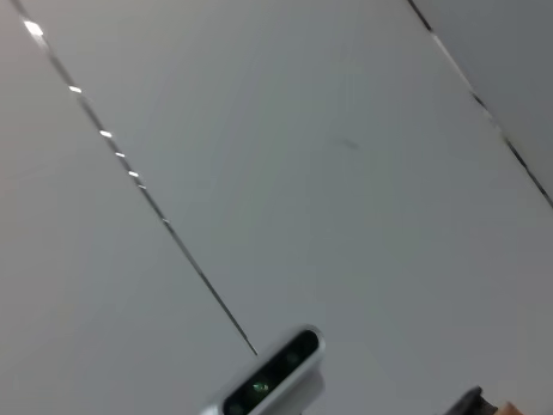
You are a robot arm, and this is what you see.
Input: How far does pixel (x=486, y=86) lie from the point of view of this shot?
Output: 87.9 cm
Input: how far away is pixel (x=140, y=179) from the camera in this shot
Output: 86.4 cm
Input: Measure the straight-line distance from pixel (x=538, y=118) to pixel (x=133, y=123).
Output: 47.4 cm
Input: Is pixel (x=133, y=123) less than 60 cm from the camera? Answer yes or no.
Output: no
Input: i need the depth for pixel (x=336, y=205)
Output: 88.2 cm
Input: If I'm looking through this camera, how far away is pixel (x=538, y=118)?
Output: 83.7 cm
